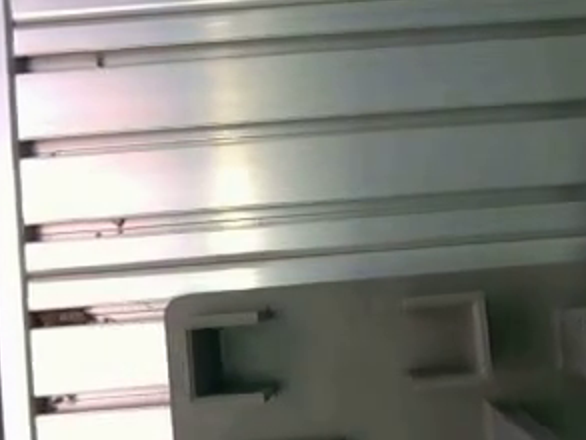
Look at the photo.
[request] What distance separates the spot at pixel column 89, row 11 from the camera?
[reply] Somewhere near 38.6 centimeters.
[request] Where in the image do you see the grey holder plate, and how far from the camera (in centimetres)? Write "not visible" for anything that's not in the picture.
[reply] column 397, row 425, 35.2 centimeters
